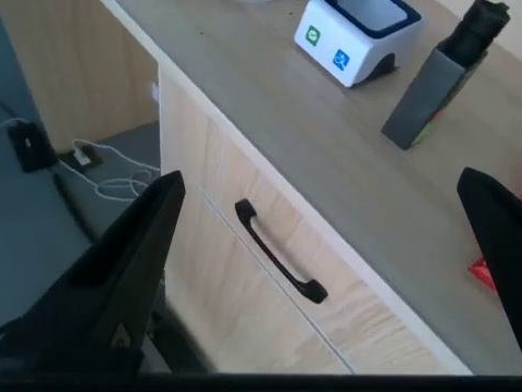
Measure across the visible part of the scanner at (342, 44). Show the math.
Actual size ≈ 14.0 cm
Edge pixels: (297, 44), (415, 44)
Size in the image = 415 - 297 = 118 px
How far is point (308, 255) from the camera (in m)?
0.330
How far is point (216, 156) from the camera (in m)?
0.377
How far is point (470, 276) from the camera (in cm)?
29.8
